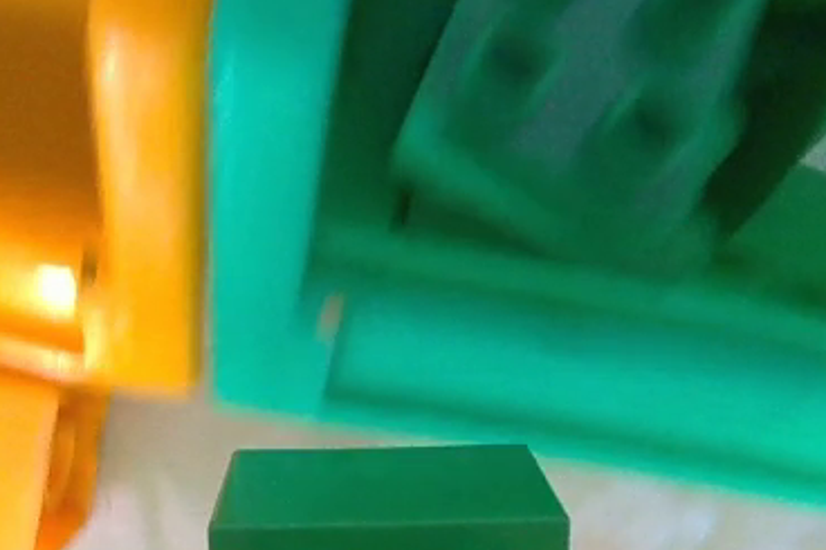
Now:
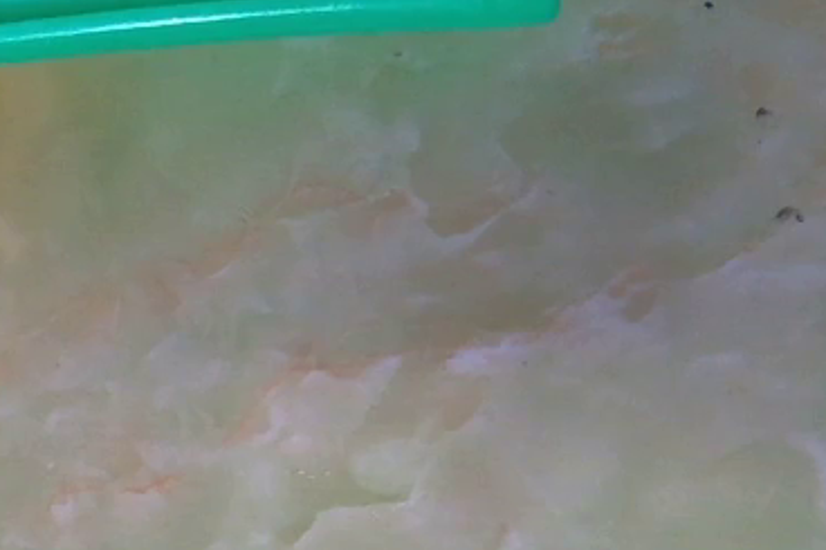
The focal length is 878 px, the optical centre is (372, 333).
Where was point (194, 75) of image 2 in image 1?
hidden
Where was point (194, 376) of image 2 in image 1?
out of view
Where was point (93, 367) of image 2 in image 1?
out of view
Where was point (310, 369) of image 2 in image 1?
out of view
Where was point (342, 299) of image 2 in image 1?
out of view
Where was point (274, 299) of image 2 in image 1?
out of view
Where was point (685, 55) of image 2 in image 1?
out of view
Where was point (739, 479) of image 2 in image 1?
out of view
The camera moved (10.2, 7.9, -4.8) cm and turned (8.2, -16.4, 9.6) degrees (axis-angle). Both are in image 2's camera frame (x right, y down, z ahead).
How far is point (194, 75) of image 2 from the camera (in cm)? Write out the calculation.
Match in image 1: hidden, so can't triangulate
Estimated depth ≈ 18.8 cm
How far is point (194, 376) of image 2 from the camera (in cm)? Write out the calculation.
Match in image 1: out of view, so can't triangulate
Estimated depth ≈ 18.8 cm
